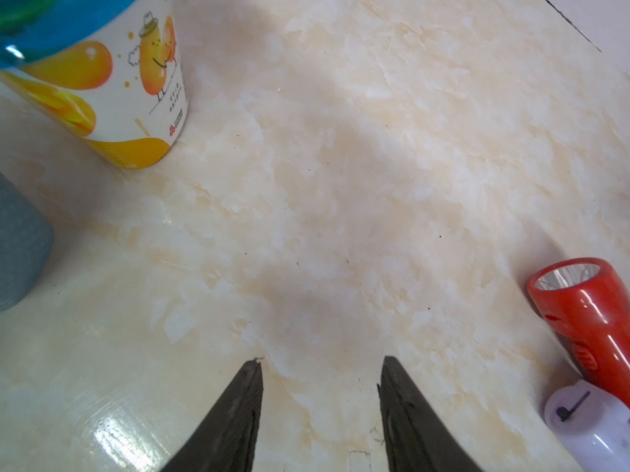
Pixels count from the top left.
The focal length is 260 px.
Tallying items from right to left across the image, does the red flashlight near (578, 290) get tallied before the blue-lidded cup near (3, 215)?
yes
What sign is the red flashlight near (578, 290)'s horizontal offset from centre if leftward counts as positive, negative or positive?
negative
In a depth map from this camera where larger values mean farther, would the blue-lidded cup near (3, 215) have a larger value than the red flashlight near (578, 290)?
no
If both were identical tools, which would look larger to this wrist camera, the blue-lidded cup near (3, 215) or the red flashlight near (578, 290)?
the blue-lidded cup
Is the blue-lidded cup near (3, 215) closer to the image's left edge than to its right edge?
yes
